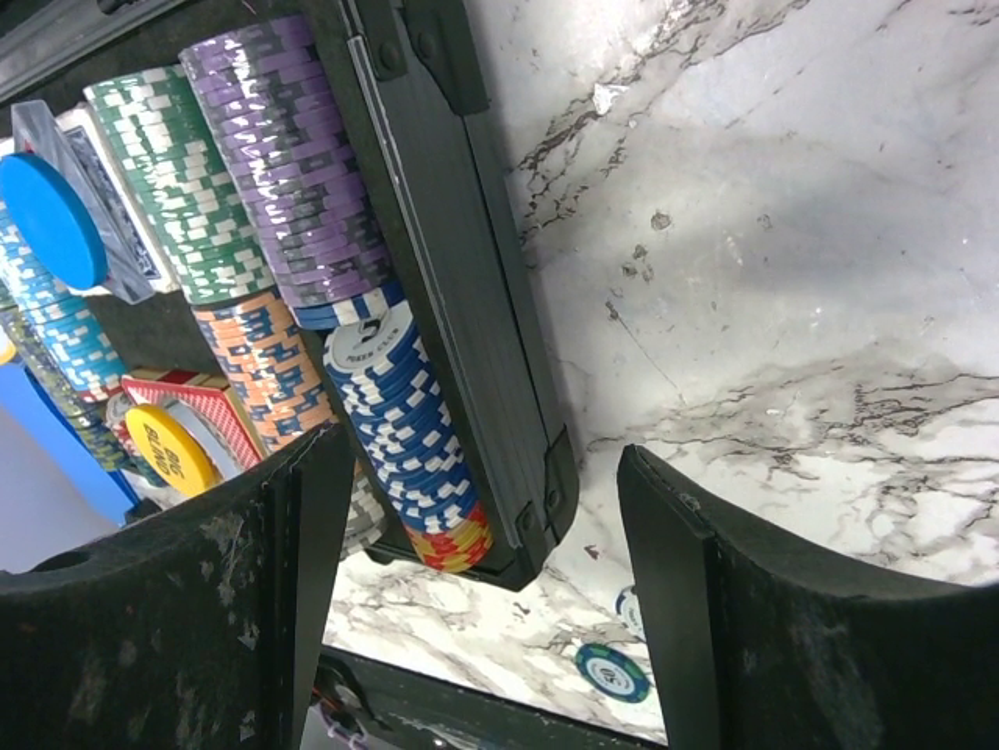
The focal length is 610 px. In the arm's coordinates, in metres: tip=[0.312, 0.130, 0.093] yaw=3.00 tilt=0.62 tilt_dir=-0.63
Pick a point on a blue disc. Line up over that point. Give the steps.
Blue disc: at (53, 222)
Where the gripper would land: (614, 324)
Gap right in the image ≈ -0.178 m
Gap up in the image ≈ 0.030 m
Image right, in the arm's axes = (cos(yaw), sin(yaw)) = (cos(3.00), sin(3.00)) = (-0.990, 0.141)
Image up, in the arm's axes = (-sin(yaw), cos(yaw)) = (-0.141, -0.990)
Move = gap right × image right + gap up × image up = -0.178 × (-0.990, 0.141) + 0.030 × (-0.141, -0.990) = (0.172, -0.055) m
Target = tip + move = (0.312, 0.130) + (0.172, -0.055) = (0.484, 0.075) m
Distance to move = √(0.172² + (-0.055)²) = 0.181 m
Already lined up (within 0.02 m)? 0.181 ≥ 0.02, so no
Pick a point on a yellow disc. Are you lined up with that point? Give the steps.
Yellow disc: at (175, 453)
Where the gripper would land: (614, 324)
Gap right in the image ≈ -0.164 m
Gap up in the image ≈ -0.072 m
Image right, in the arm's axes = (cos(yaw), sin(yaw)) = (cos(3.00), sin(3.00)) = (-0.990, 0.141)
Image up, in the arm's axes = (-sin(yaw), cos(yaw)) = (-0.141, -0.990)
Move = gap right × image right + gap up × image up = -0.164 × (-0.990, 0.141) + (-0.072) × (-0.141, -0.990) = (0.173, 0.048) m
Target = tip + move = (0.312, 0.130) + (0.173, 0.048) = (0.485, 0.178) m
Distance to move = √(0.173² + 0.048²) = 0.180 m
Lined up (within 0.02 m)? 0.180 ≥ 0.02, so no
